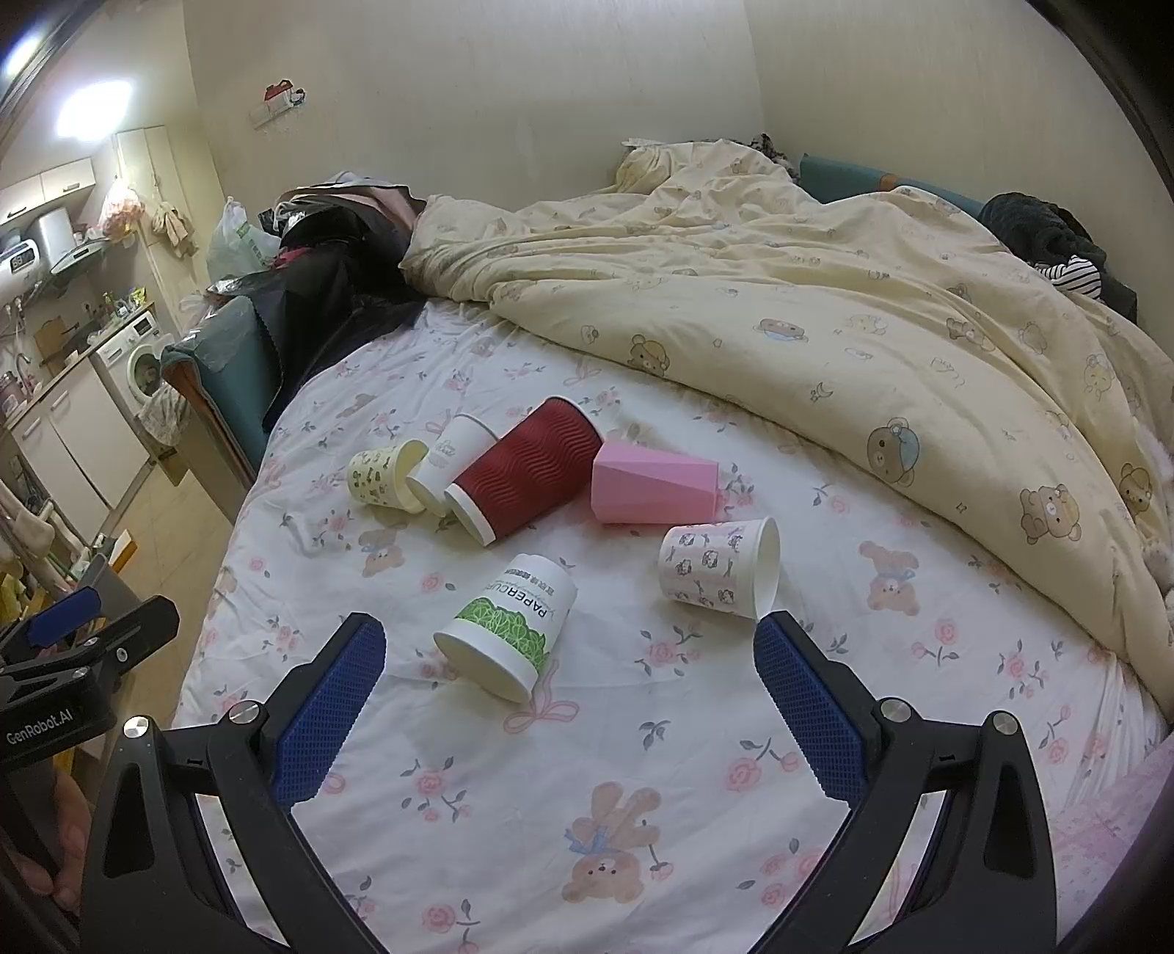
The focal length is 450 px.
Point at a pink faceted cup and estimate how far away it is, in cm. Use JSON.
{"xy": [654, 481], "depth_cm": 33.9}
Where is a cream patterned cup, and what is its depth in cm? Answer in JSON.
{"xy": [382, 478], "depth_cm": 39.2}
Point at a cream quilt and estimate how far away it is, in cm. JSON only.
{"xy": [844, 331], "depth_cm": 40.8}
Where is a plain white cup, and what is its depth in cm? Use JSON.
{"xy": [448, 459], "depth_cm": 39.2}
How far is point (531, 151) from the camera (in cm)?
122.8
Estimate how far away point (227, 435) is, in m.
0.50
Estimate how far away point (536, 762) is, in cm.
24.1
